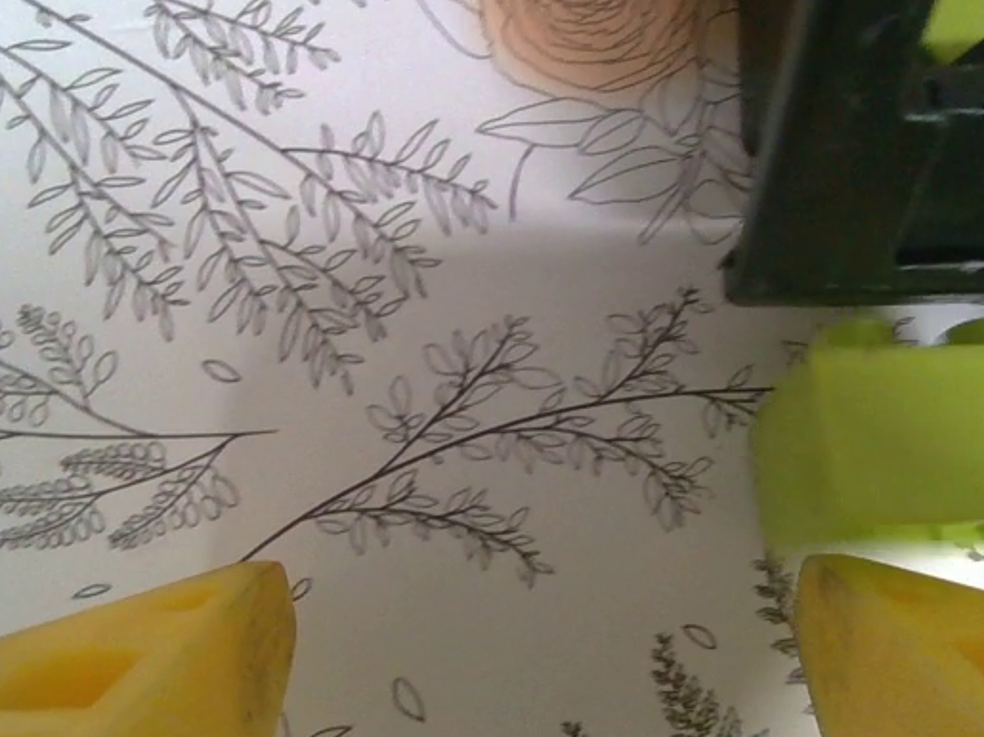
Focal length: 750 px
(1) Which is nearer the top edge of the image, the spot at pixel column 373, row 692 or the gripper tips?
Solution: The gripper tips are nearer the top of the image than the spot at pixel column 373, row 692.
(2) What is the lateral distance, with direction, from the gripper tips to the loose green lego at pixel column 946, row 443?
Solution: My estimate is 4.4 cm to the right.
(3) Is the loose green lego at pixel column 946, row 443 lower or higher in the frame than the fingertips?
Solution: The loose green lego at pixel column 946, row 443 is higher in the frame.
